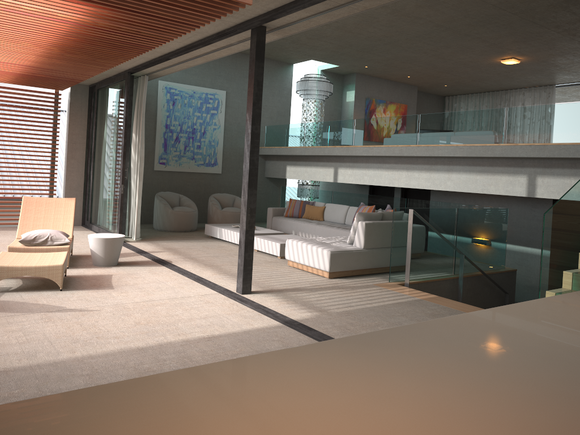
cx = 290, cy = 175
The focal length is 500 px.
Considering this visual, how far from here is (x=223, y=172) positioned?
1248 cm

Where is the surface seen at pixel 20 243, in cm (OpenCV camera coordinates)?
(-331, 83, 616)

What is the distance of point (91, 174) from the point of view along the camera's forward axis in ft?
33.2

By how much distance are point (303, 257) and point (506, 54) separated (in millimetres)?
7526

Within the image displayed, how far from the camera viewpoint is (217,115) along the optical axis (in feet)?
40.3

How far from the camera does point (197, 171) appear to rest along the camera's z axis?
1204 centimetres

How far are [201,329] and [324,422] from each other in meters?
3.55

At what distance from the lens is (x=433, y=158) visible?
8830mm

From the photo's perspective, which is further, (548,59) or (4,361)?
(548,59)

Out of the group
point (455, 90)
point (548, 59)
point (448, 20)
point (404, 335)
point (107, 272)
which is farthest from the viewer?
point (455, 90)

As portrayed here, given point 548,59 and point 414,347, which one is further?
point 548,59

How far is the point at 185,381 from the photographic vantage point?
108 centimetres

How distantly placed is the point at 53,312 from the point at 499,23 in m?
8.56

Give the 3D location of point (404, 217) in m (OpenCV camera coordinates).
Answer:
(1.53, 0.56, 6.67)

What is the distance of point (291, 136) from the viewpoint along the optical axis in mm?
12152

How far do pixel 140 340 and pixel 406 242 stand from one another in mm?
3930

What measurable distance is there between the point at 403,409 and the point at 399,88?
590 inches

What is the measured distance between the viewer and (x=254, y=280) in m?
6.22

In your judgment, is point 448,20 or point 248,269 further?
point 448,20

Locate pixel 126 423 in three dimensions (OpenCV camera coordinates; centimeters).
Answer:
(-29, 44, 89)

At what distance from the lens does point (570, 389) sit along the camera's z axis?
1157 mm

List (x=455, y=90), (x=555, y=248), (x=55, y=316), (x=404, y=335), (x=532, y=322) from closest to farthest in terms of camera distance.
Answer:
(x=404, y=335) → (x=532, y=322) → (x=55, y=316) → (x=555, y=248) → (x=455, y=90)

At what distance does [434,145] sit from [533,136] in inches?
62.9
